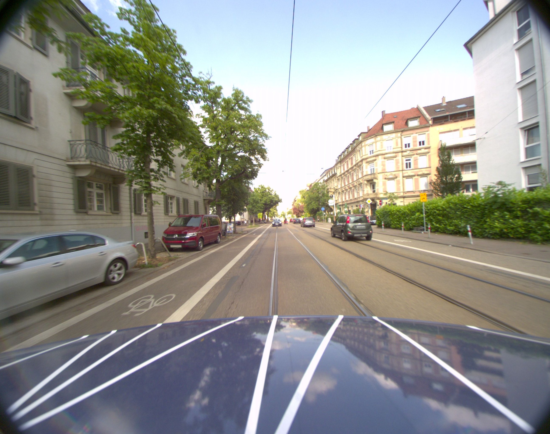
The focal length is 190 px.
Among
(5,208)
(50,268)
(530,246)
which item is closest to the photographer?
(50,268)

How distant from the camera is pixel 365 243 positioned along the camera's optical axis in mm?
10937

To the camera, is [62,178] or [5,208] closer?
[5,208]

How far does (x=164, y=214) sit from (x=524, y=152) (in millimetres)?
26143

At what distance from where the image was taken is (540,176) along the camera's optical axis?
12363 mm

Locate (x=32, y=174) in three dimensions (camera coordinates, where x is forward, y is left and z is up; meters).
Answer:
(7.47, 9.43, 1.72)

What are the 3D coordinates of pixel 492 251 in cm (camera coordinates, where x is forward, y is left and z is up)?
(802, -900, -135)

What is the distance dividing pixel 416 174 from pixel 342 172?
747 inches

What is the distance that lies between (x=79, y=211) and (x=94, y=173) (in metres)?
1.95

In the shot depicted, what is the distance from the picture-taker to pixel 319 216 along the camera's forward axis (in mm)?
53351

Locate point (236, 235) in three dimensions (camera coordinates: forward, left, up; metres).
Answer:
(20.74, 4.29, -1.77)

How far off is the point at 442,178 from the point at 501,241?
22.5 meters

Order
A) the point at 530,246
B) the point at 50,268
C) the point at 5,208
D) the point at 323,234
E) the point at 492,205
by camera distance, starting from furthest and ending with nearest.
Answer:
the point at 323,234 → the point at 492,205 → the point at 530,246 → the point at 5,208 → the point at 50,268

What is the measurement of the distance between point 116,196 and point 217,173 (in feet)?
22.1

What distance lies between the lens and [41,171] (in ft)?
25.5

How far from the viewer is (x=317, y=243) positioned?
11.8 m

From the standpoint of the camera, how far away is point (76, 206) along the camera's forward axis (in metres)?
8.97

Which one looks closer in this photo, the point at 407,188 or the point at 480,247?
the point at 480,247

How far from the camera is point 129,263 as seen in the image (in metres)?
5.52

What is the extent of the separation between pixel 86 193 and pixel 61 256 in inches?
323

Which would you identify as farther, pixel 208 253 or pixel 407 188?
pixel 407 188

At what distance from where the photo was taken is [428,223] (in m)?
13.8

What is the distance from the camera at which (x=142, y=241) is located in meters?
13.3
